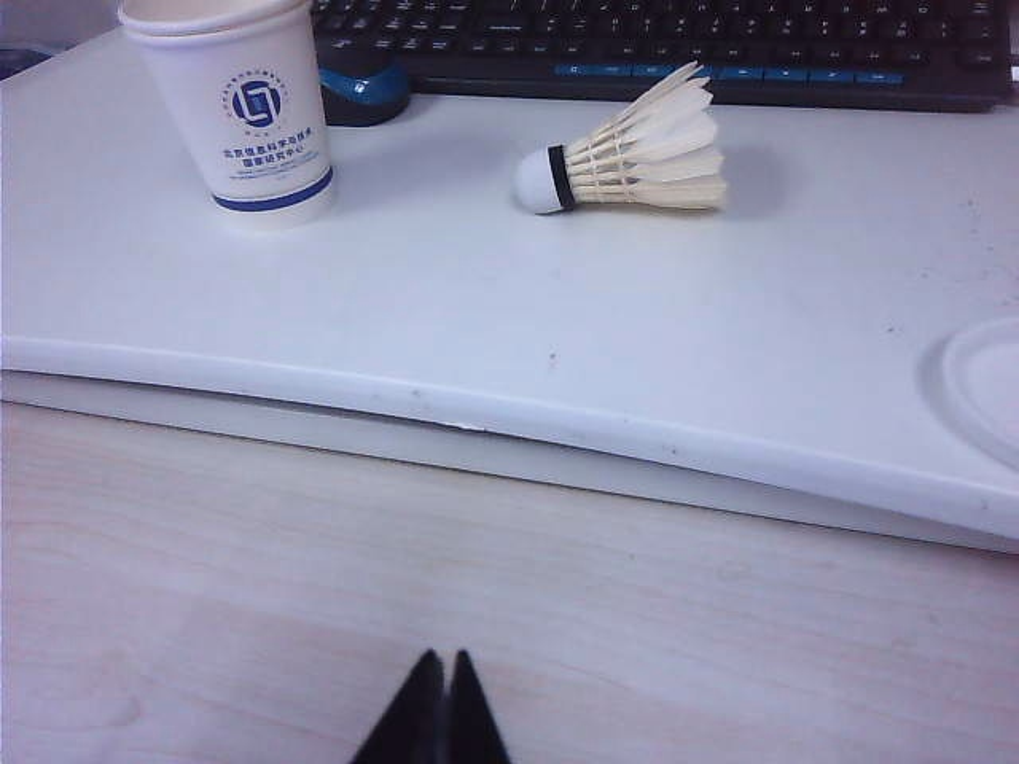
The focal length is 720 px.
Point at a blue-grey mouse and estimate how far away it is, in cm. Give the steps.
Position in the image: (366, 88)
Opposite edges: (363, 50), (363, 124)
Apparent size = 124 - 50 = 74 px
Real size ≈ 4.0 cm
Distance from the camera = focal length × real size / apparent size = 720 × 4.0 / 74 = 38.9 cm
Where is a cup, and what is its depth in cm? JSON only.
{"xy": [231, 62], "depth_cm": 27.4}
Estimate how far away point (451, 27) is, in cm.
44.9
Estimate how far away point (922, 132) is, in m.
0.358
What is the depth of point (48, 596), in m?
0.269
